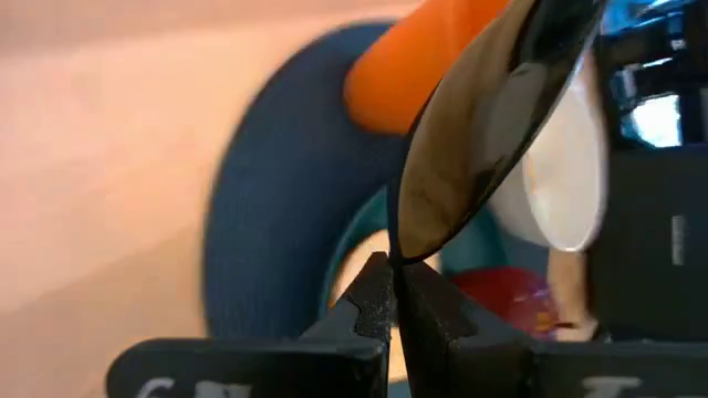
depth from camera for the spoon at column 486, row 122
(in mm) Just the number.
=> 79
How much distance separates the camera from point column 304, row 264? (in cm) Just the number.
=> 22.5
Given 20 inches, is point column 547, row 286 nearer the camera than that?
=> Yes
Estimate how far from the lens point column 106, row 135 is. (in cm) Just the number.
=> 17.3
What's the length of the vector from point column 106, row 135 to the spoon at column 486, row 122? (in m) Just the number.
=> 0.179
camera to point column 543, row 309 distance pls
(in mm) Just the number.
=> 245
